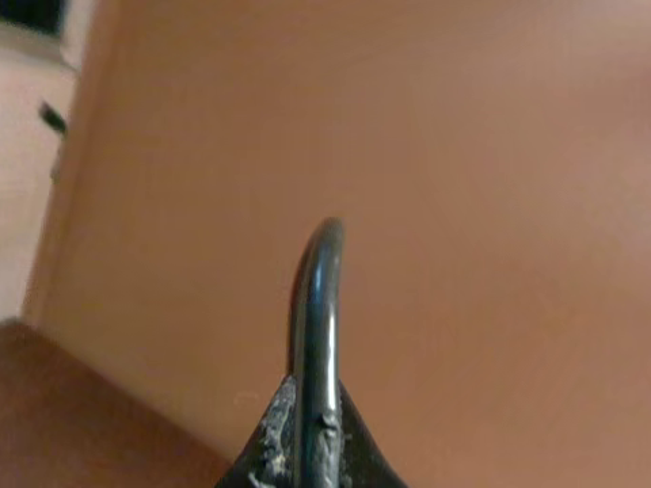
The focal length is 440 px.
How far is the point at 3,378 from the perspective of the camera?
545 millimetres

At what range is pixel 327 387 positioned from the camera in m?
0.08

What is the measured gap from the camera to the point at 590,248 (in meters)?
0.42

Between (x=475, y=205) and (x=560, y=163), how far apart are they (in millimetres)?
85

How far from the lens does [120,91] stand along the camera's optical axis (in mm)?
535

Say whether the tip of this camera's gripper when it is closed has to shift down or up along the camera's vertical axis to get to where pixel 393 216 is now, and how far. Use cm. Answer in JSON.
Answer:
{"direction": "up", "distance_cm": 6.4}

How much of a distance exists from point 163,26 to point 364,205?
314 mm

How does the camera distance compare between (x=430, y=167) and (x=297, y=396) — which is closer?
(x=297, y=396)

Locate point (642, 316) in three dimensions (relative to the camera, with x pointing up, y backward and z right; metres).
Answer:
(-0.069, -0.421, 0.301)

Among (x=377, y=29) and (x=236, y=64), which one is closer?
(x=377, y=29)

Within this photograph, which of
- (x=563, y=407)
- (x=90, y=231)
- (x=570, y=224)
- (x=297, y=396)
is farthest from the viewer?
(x=90, y=231)

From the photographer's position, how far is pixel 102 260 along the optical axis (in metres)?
0.58

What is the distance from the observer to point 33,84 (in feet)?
1.65

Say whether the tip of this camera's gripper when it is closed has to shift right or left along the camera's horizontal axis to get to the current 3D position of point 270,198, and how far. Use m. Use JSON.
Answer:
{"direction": "left", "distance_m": 0.061}

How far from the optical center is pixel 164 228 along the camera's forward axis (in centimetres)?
55.0

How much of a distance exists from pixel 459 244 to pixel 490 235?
3.2 cm

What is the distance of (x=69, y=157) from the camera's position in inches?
22.48

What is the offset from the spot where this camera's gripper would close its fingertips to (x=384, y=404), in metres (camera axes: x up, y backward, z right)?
(-0.151, -0.416, 0.070)

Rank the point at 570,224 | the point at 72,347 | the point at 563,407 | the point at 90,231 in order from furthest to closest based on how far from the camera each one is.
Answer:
the point at 72,347, the point at 90,231, the point at 563,407, the point at 570,224

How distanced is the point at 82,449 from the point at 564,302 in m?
0.56

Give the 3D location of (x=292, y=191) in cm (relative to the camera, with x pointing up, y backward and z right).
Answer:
(5.9, -49.6, -3.8)

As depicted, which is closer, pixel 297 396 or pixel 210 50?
pixel 297 396

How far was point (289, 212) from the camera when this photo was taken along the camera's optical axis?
50.2 centimetres

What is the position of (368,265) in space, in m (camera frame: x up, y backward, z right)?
(-0.023, -0.487, 0.047)

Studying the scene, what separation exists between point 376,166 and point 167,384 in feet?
1.31

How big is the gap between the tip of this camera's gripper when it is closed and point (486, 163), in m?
0.39

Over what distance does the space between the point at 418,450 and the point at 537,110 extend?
388mm
